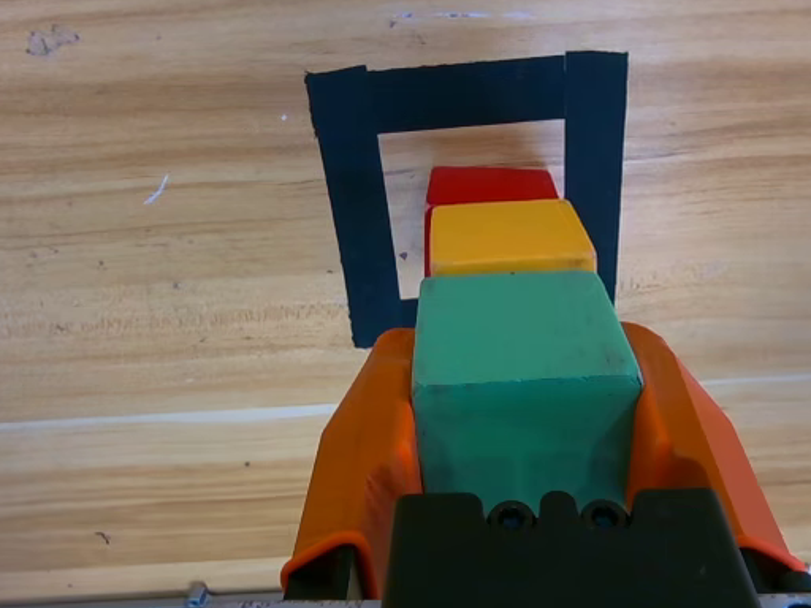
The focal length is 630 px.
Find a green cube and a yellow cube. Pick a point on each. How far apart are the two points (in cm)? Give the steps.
Green cube: pixel (520, 390), depth ~ 10.9 cm
Yellow cube: pixel (510, 238), depth ~ 15.2 cm
Gap in the image plane ~ 3.2 cm
Depth gap = 15.2 - 10.9 = 4.3 cm
Total distance = sqrt(gap in the image plane**2 + depth gap**2) = sqrt(3.2**2 + 4.3**2) = 5.4 cm
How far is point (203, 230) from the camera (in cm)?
22.2
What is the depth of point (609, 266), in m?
0.232
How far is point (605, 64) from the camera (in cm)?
19.7
